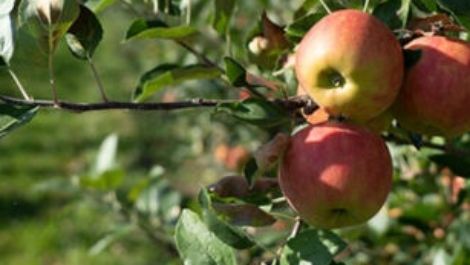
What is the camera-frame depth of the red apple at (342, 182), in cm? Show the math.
Opposite edges: (277, 175), (392, 175)
Physical size parallel to the image plane ≈ 10.5 cm
Size in pixels = 392 - 277 = 115 px
Focal length ≈ 760 px
Depth = focal length * physical size / size in pixels = 760 * 10.5 / 115 = 69.4 cm
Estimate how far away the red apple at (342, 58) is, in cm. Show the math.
Opposite edges: (350, 9), (350, 120)
Physical size parallel to the image plane ≈ 9.9 cm
Size in pixels = 120 - 9 = 111 px
Depth = focal length * physical size / size in pixels = 760 * 9.9 / 111 = 67.8 cm
